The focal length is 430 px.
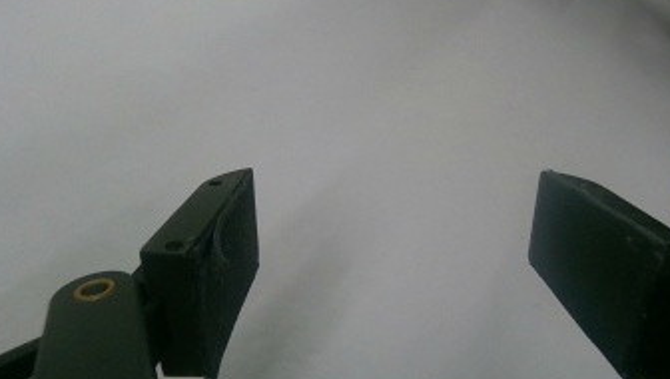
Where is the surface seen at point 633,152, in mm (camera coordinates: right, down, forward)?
(170, -21, 239)

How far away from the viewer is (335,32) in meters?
0.23

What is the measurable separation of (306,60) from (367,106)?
0.04 meters

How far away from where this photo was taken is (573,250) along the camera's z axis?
0.09 m

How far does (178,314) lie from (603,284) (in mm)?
77

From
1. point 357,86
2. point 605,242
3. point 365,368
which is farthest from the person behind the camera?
point 357,86

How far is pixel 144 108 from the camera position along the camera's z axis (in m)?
0.18

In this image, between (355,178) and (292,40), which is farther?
(292,40)

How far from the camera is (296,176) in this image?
177mm

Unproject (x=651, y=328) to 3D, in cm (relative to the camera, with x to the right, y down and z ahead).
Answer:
(5.4, 2.4, 7.1)

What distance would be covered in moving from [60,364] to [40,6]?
19.3 centimetres

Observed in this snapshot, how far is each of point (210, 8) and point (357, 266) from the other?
14.5 centimetres

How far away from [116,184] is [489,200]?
0.15 metres

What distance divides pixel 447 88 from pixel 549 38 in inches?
4.06

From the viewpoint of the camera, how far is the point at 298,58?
0.21 meters

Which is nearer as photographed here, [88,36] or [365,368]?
[365,368]

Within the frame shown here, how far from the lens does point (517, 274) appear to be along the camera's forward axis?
0.18 meters

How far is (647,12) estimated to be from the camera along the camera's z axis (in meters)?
0.33

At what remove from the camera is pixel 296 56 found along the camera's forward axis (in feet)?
0.69

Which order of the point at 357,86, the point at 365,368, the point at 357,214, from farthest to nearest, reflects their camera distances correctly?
1. the point at 357,86
2. the point at 357,214
3. the point at 365,368

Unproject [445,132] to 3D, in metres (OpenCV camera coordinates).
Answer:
(0.054, -0.028, 0.211)

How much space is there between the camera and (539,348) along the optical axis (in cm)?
16.4

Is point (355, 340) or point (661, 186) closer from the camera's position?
point (355, 340)
